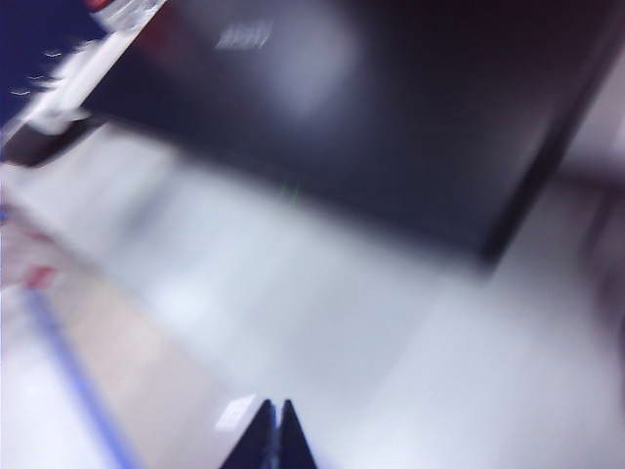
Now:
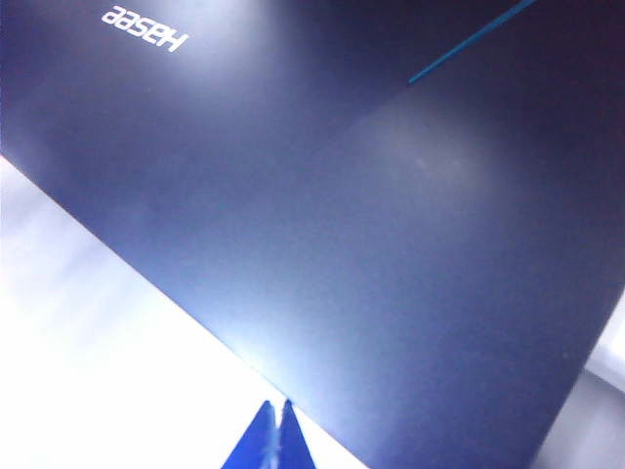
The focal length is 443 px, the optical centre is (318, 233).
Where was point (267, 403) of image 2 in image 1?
on the gripper
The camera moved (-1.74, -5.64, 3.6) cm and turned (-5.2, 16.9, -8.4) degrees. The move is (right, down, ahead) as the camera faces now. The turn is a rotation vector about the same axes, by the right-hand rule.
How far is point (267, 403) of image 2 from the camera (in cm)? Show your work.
Match in image 1: it moves with the camera, so can't triangulate
Depth ≈ 9.1 cm
